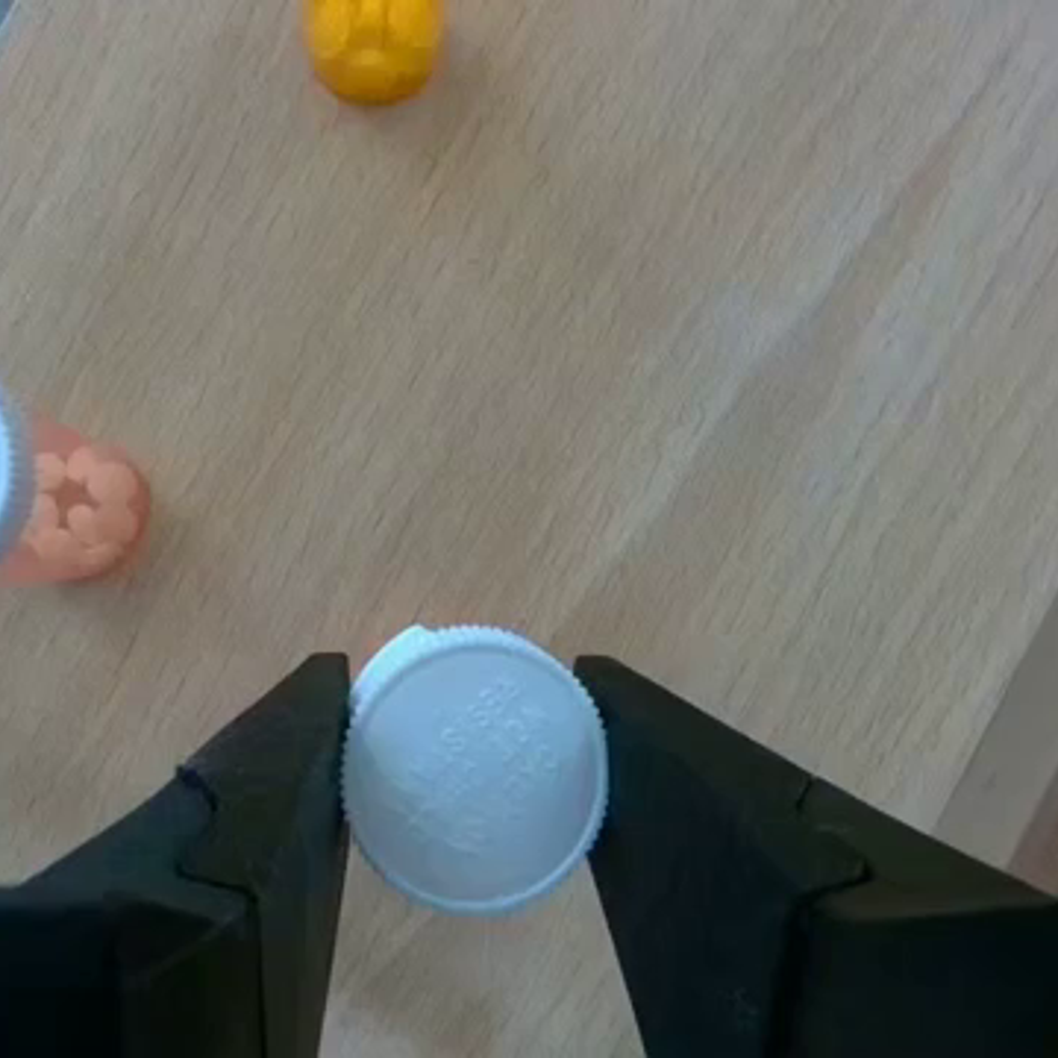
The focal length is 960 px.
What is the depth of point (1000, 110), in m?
0.15
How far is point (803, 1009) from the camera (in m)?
0.06
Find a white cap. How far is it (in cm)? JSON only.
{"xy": [471, 768], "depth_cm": 8.6}
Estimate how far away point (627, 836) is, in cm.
8.7
